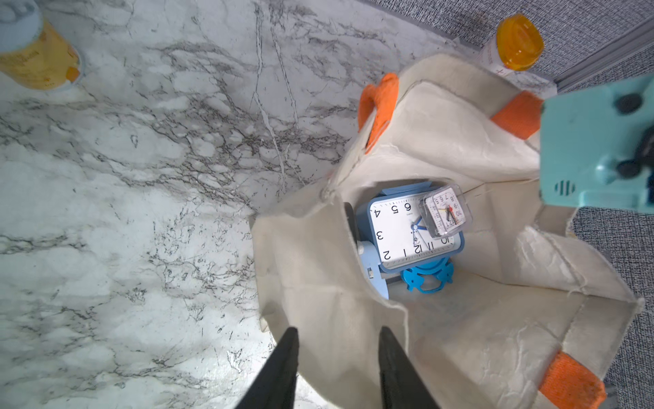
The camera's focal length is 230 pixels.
- gripper-frame offset to the mint-green alarm clock @ (x=594, y=141)?
- right by 0.135 metres, up by 0.064 metres and forward by 0.058 metres
